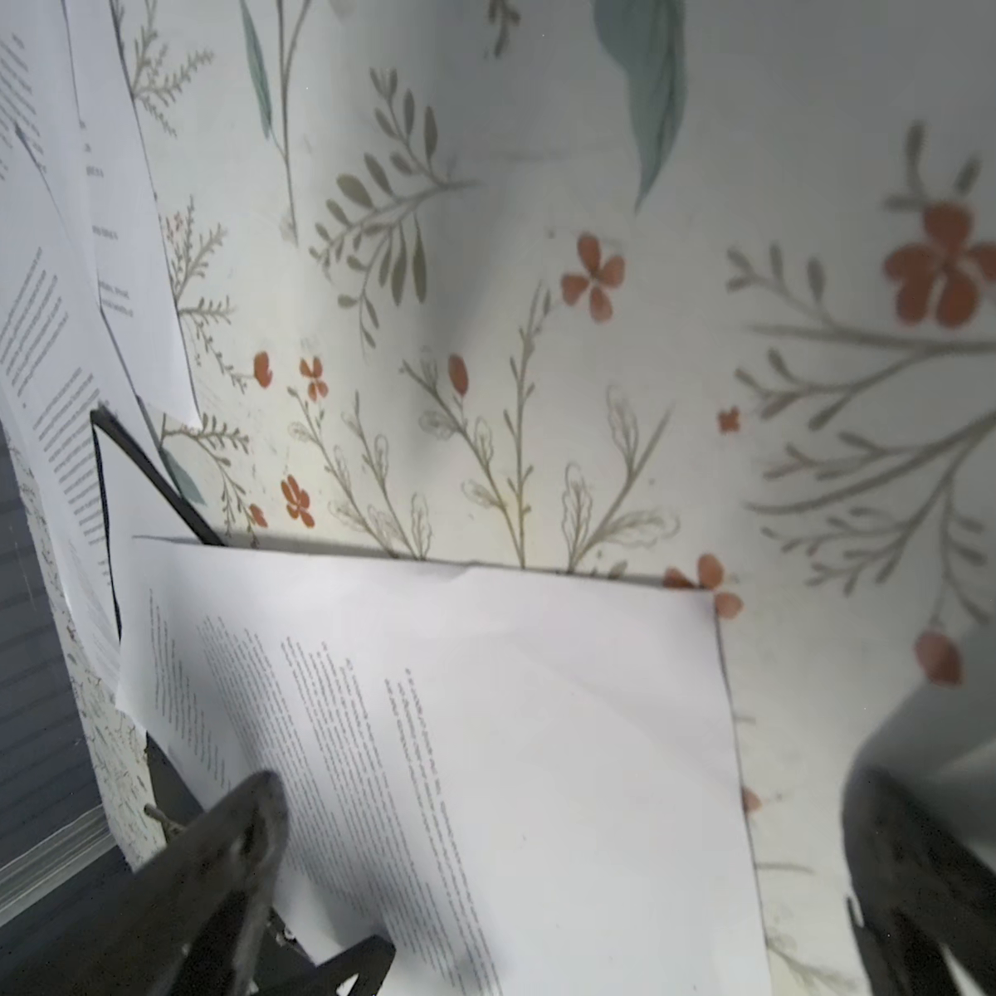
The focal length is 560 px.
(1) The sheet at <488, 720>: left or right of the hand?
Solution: left
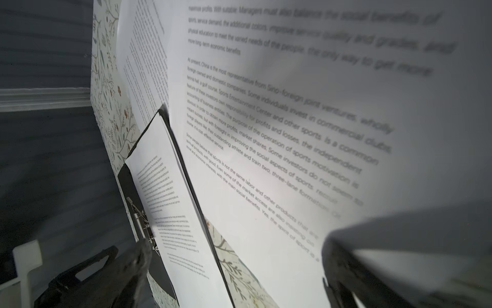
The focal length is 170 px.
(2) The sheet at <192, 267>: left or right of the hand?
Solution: left
